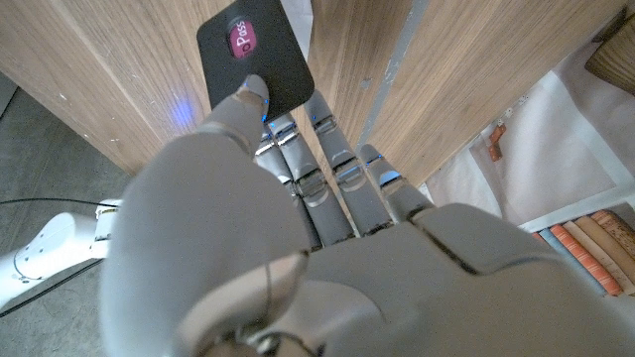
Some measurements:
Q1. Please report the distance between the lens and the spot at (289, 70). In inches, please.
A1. 4.8 inches, roughly.

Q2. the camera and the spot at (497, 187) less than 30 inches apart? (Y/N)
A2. Y

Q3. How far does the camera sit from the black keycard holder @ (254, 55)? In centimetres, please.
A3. 13.1 centimetres from the camera.

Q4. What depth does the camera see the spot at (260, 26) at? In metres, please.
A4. The depth is 0.134 metres.

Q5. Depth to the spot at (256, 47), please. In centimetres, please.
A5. I'd estimate 13.1 centimetres.

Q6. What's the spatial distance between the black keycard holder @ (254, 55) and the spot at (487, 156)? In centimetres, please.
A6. Approximately 52.6 centimetres.

